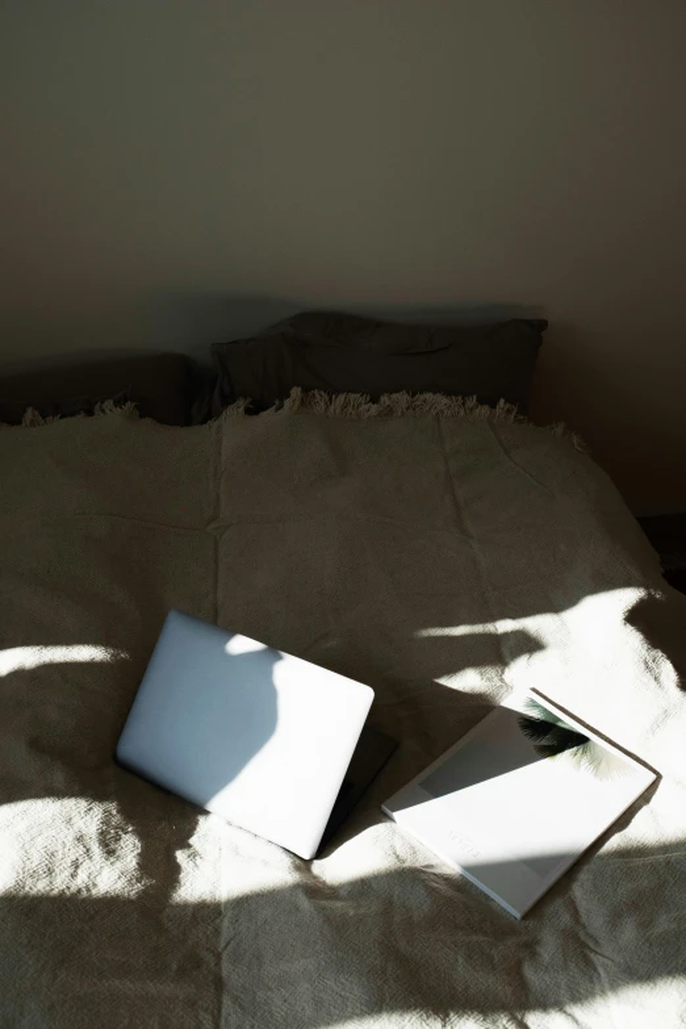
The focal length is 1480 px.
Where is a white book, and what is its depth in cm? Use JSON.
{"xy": [519, 798], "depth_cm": 195.1}
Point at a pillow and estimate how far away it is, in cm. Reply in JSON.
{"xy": [379, 359], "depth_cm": 256.4}
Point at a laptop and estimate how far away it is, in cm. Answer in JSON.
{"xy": [252, 735], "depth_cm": 194.1}
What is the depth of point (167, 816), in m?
1.92
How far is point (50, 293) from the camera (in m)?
2.56
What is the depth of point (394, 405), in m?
2.53
